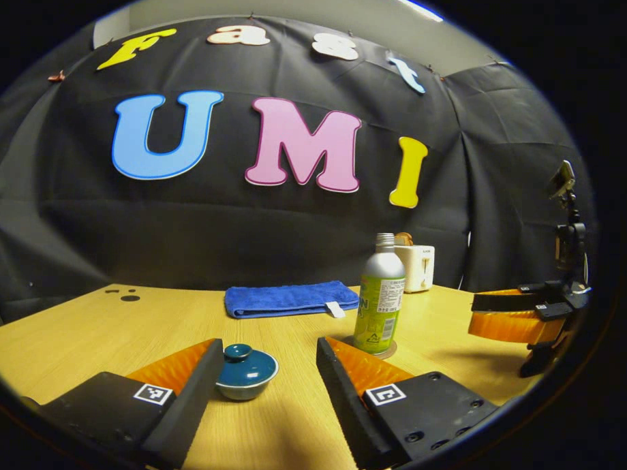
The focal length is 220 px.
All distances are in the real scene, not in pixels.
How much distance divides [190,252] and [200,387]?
56.5 cm

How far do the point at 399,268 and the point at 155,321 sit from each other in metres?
0.422

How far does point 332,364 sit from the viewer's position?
0.341ft

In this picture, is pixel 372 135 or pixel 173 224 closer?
pixel 173 224

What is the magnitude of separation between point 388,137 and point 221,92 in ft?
2.080

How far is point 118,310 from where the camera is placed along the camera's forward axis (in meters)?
0.302

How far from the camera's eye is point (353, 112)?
69.9cm

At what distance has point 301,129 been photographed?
63.0 cm

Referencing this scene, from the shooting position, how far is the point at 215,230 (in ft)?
1.872

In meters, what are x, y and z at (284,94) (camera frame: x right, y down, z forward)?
(-0.072, -0.547, 0.604)

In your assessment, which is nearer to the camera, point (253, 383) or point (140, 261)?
point (253, 383)

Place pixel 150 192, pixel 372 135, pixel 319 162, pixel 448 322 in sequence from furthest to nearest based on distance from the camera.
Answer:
pixel 372 135
pixel 319 162
pixel 150 192
pixel 448 322

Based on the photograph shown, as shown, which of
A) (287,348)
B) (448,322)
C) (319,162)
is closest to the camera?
(287,348)

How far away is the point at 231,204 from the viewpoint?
1.895 feet

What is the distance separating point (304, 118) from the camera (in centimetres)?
63.3

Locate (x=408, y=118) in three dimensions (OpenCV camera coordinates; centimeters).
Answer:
(45.0, -58.0, 78.5)

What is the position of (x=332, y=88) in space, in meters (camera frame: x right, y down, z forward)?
(0.104, -0.635, 0.669)

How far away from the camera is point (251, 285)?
62.5 centimetres

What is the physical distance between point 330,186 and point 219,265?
0.433m

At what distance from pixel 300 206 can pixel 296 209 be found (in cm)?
1.6

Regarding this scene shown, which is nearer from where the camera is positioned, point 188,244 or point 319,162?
point 188,244

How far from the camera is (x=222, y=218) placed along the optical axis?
57.4 cm

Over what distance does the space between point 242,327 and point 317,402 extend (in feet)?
0.767
